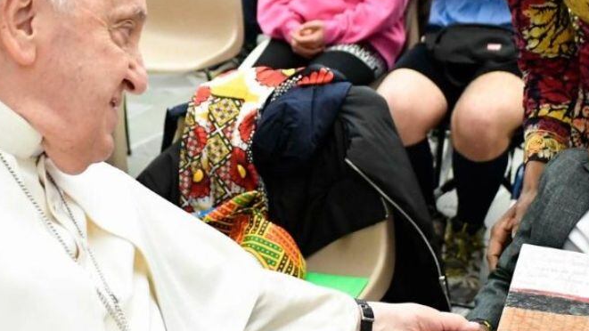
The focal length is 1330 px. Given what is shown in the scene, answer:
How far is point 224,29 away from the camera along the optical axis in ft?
20.6

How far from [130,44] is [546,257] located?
0.93 m

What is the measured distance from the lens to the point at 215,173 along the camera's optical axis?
364 cm

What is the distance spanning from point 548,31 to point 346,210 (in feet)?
3.23

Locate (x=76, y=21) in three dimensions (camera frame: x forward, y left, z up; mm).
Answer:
(1769, 291, 192)

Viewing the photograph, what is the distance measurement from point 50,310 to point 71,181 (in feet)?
1.12

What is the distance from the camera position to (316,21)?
503 centimetres

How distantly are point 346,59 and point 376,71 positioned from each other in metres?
0.16

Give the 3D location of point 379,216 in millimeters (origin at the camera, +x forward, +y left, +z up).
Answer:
(3529, -223, -135)

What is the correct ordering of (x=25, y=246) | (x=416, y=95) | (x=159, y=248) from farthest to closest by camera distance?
(x=416, y=95) → (x=159, y=248) → (x=25, y=246)

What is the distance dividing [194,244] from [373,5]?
3.03 m

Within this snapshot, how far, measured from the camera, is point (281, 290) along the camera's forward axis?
7.20ft

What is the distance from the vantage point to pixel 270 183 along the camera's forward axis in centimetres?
361

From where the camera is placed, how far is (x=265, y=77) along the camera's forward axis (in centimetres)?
377

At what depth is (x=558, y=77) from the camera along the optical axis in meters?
2.77

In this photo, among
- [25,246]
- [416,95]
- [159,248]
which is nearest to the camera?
[25,246]

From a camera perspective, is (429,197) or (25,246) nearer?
(25,246)

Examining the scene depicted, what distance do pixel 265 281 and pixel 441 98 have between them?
2577 millimetres

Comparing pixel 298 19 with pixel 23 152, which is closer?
pixel 23 152

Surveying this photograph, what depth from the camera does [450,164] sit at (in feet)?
19.7

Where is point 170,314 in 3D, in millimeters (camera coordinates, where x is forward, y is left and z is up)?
(2046, 190, -229)

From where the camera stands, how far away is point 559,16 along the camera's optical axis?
2.71 meters
